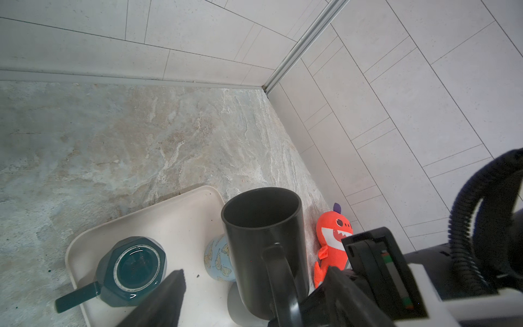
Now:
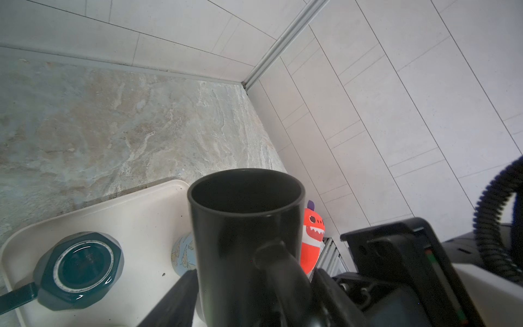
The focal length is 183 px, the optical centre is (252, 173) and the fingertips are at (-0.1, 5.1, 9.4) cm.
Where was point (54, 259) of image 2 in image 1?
[114, 261]
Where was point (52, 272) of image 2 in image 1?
[113, 273]
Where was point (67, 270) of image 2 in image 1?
[124, 271]
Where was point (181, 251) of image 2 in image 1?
[214, 254]
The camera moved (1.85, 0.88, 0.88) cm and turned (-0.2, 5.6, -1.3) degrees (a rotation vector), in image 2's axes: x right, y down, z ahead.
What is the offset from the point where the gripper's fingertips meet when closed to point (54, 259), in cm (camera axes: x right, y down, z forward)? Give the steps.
In image 1: (114, 261)
Lens distortion: small
With the camera's turn undone = (114, 261) rotated by (0.2, -5.6, 1.3) degrees = (82, 264)
Parallax in x = 82 - 54 = 28 px
Pixels from centre = 82 - 252 = -170 px
Depth = (focal length * move right - pixels from centre * move ahead) / parallax = (183 * 1.85 - (-170) * 0.88) / 28 = (338.55 - (-149.6)) / 28 = 488.15 / 28 = 17.4 cm
Right of the camera ~ -19.0 cm
Down from the camera ~ 7.6 cm
From the fingertips = (right, down, depth) - fingertips = (-19.0, 7.6, 17.4) - (-0.1, 5.1, 9.4) = (-18.9, 2.5, 8.0) cm
Is that point where the fingertips would close? no
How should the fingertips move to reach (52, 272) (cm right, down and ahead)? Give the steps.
In image 1: (113, 273)
Lens distortion: small
With the camera's turn undone = (113, 273) rotated by (0.2, -5.6, 1.3) degrees = (80, 277)
Parallax in x = 80 - 52 = 28 px
Pixels from centre = 80 - 252 = -172 px
Depth = (focal length * move right - pixels from centre * move ahead) / parallax = (183 * 1.85 - (-172) * 0.88) / 28 = (338.55 - (-151.36)) / 28 = 489.91 / 28 = 17.5 cm
Right of the camera ~ -19.3 cm
Down from the camera ~ 8.9 cm
From the fingertips = (right, down, depth) - fingertips = (-19.3, 8.9, 17.5) - (-0.1, 5.1, 9.4) = (-19.2, 3.8, 8.1) cm
Is that point where the fingertips would close? no
